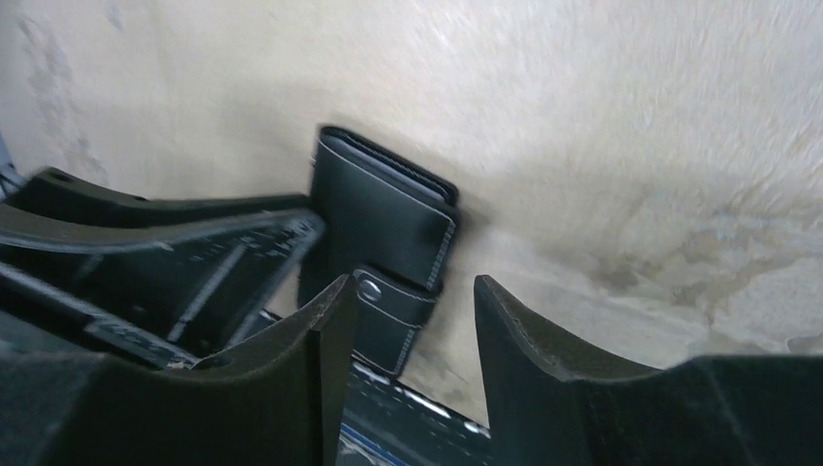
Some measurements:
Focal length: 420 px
[request] Are the gripper fingertips closer than 2.7 cm to the black card holder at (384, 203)? Write 1 for yes and 0 for no.
[reply] 0
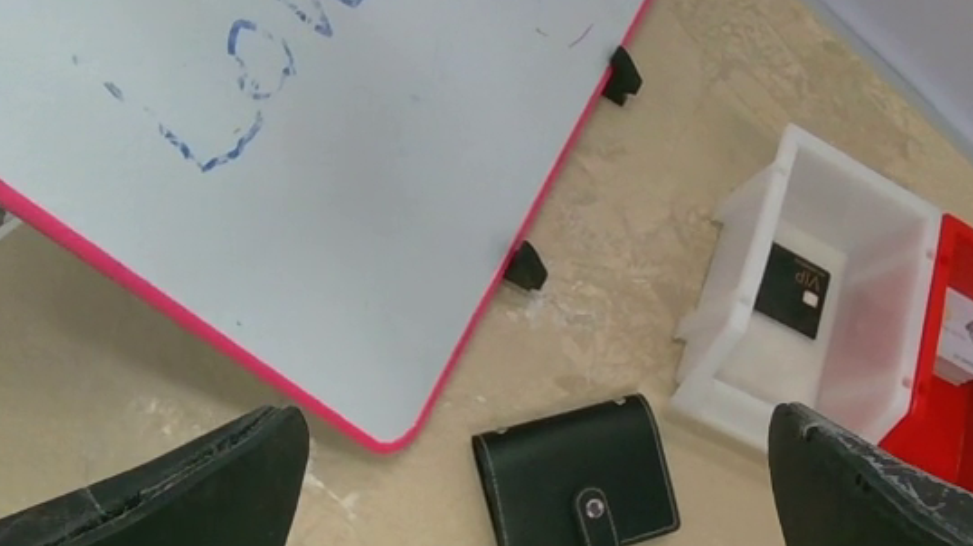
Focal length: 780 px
[request] Are the gripper fingertips closer than 60 cm to the black card holder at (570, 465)? Write 1 for yes and 0 for no.
[reply] 1
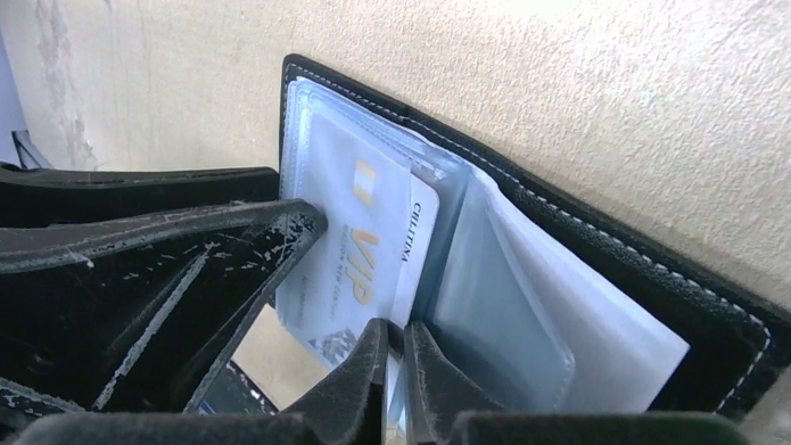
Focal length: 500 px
[request] Are the gripper fingertips closer than 20 cm to the black card holder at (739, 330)? Write 1 for yes and 0 for no.
[reply] 1
